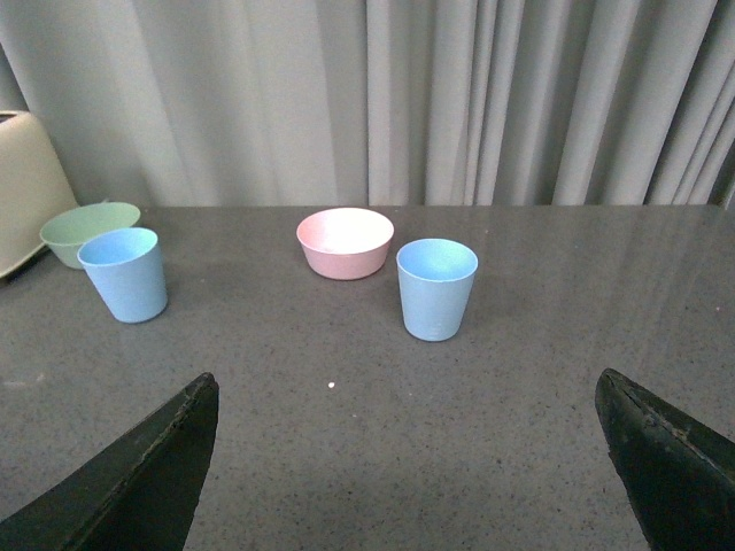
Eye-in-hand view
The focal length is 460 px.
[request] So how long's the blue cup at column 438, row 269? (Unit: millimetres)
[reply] Probably 103 millimetres.
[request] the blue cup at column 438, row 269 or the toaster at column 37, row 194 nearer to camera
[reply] Going with the blue cup.
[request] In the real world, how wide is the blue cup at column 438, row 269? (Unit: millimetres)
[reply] Close to 66 millimetres.
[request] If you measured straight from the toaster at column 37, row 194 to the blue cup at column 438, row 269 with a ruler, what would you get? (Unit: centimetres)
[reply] Around 55.7 centimetres, point to point.
